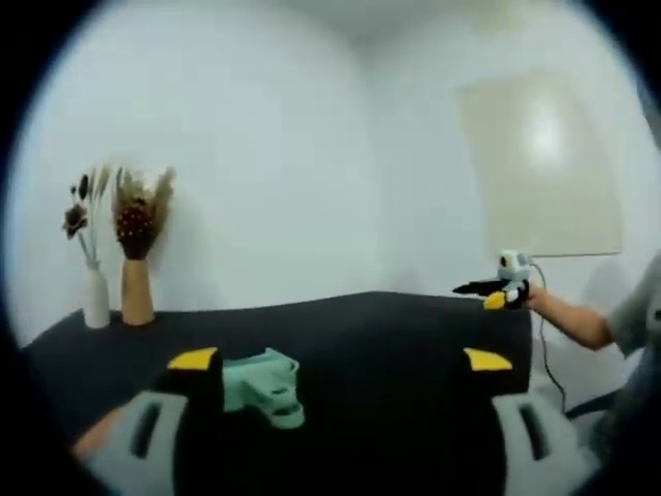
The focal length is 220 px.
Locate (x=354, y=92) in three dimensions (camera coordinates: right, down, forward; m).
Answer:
(0.075, -0.881, 0.976)

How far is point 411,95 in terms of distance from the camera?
84.8 centimetres

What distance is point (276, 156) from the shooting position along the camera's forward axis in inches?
27.03

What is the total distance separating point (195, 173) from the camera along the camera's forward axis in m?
0.50

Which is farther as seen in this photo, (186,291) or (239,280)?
(239,280)

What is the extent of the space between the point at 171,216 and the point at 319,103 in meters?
0.76

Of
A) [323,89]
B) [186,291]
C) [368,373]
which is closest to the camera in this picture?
[368,373]

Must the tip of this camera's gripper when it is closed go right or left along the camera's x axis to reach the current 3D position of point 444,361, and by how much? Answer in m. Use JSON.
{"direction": "right", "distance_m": 0.151}

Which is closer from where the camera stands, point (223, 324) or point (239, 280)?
point (223, 324)

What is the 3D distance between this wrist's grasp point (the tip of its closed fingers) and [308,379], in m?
0.16

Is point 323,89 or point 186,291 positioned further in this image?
point 323,89

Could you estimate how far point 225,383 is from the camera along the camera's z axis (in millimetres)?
151

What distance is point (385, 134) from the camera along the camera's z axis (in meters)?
0.98

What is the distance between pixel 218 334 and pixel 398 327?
14.82 inches

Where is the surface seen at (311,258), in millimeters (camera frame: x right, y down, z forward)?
(-109, 31, 786)

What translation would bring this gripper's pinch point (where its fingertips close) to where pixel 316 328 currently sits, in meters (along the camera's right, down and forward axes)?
(-0.051, 0.117, 0.320)

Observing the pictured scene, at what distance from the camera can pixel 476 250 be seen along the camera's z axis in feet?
2.28

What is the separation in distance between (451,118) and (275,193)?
79.5cm

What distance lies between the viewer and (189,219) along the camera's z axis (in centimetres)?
50.0

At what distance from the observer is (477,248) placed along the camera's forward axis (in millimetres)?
692

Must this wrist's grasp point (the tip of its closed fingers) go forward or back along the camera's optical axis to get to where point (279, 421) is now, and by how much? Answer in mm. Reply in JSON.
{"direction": "back", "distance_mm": 18}

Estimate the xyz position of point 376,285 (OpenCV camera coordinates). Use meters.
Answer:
(0.169, 0.170, 1.026)

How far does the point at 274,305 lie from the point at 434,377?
1.880ft

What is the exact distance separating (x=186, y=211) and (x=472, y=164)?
99.1 cm

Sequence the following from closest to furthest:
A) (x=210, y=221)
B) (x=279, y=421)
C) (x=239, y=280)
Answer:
(x=279, y=421)
(x=210, y=221)
(x=239, y=280)

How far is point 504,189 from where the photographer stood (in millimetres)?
603

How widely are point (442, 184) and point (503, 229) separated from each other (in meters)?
0.31
